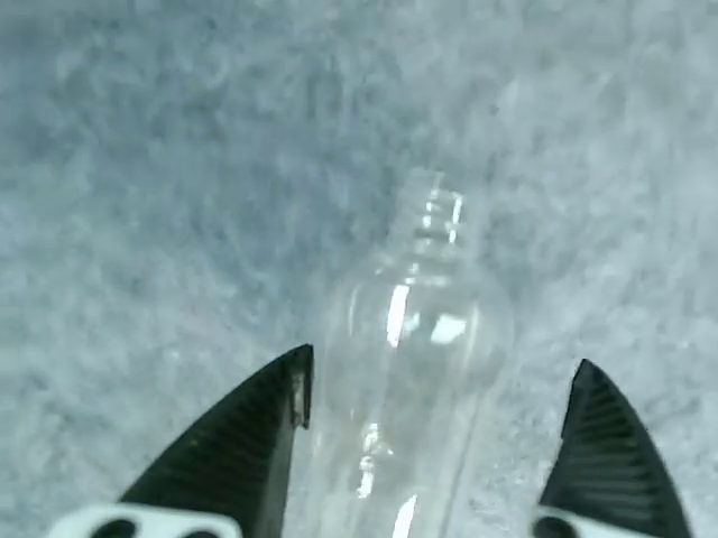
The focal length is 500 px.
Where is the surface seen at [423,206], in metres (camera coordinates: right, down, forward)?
(0.013, -0.016, 0.125)

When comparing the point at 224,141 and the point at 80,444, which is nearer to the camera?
the point at 224,141

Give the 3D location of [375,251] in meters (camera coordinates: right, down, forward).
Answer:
(0.001, -0.005, 0.130)

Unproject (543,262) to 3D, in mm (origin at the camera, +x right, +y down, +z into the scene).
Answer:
(44, -2, 130)

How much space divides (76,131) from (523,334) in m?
0.124

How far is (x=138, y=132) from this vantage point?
121mm

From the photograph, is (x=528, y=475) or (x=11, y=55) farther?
(x=528, y=475)

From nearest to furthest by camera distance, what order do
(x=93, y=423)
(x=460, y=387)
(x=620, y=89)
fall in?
(x=620, y=89) → (x=460, y=387) → (x=93, y=423)

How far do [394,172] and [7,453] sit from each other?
155 millimetres

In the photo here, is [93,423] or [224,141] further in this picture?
[93,423]

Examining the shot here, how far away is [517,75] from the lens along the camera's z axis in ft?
0.370

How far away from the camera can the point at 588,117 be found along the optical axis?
0.379 ft

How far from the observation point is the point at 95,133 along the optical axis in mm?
121

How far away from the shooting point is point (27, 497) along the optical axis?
6.76 inches

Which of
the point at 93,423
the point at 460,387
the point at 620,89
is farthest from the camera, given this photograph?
the point at 93,423

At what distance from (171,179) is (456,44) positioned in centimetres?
7.4

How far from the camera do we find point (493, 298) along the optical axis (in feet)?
0.438

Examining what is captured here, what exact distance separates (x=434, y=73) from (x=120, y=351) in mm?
114

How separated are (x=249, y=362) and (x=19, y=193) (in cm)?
7.3

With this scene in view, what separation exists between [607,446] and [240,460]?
0.211 feet

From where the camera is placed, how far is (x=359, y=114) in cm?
11.7

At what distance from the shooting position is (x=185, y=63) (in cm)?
11.4

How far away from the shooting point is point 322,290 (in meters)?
0.135
